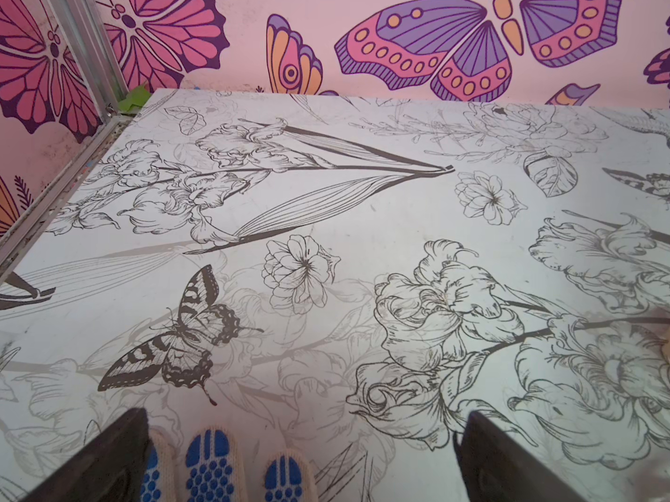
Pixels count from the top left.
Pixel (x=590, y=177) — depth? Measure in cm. The depth is 31.4 cm.
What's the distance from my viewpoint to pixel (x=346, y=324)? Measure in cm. 19.8 cm from the camera.
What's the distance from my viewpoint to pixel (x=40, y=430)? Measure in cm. I'd estimate 14.5 cm.
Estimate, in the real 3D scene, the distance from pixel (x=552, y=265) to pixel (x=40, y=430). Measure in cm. I'd say 32.6 cm.
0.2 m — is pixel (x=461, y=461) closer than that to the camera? Yes
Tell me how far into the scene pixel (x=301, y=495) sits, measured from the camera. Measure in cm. 13.7 cm, roughly.
